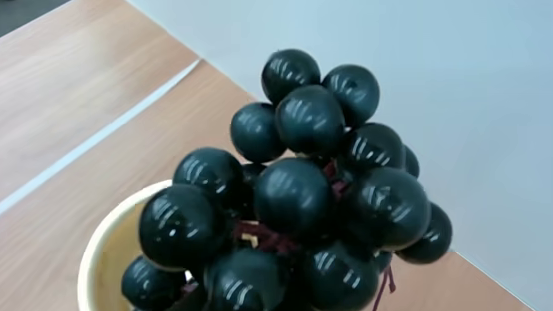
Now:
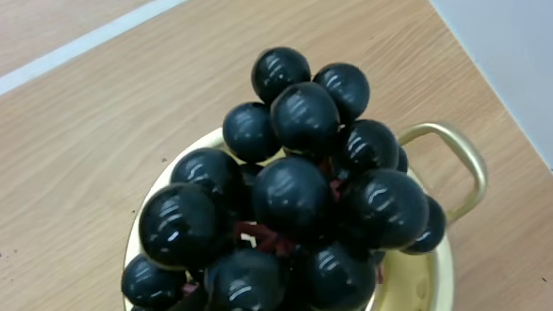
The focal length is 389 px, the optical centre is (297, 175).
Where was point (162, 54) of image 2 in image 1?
[92, 175]
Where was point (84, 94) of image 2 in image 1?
[40, 213]
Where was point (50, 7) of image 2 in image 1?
[10, 165]
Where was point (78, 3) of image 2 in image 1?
[30, 158]
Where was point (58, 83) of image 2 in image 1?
[21, 210]
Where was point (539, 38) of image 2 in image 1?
hidden
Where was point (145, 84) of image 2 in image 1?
[83, 196]
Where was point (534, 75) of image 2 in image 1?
hidden
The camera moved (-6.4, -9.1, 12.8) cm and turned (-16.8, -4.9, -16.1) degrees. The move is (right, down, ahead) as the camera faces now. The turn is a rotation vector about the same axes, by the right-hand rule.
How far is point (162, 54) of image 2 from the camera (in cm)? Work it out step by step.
In image 1: (92, 175)
Lens distortion: small
Corrected for the turn = (92, 175) rotated by (16.8, 4.9, 16.1) degrees = (145, 6)
Parallax in y = 6 - 54 = -48 px
Pixels from centre = 6 - 175 = -169 px
Depth = (focal length · move down - pixels from centre · move ahead) / parallax = (389 · (-9.1) - (-169) · 12.8) / (-48) = (-3539.9 - (-2163.2)) / (-48) = -1376.7 / (-48) = 28.7 cm
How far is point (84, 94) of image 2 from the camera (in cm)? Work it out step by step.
In image 1: (40, 213)
Lens distortion: small
Corrected for the turn = (40, 213) rotated by (16.8, 4.9, 16.1) degrees = (91, 32)
Parallax in y = 32 - 94 = -62 px
Pixels from centre = 32 - 175 = -143 px
Depth = (focal length · move down - pixels from centre · move ahead) / parallax = (389 · (-9.1) - (-143) · 12.8) / (-62) = (-3539.9 - (-1830.4)) / (-62) = -1709.5 / (-62) = 27.6 cm
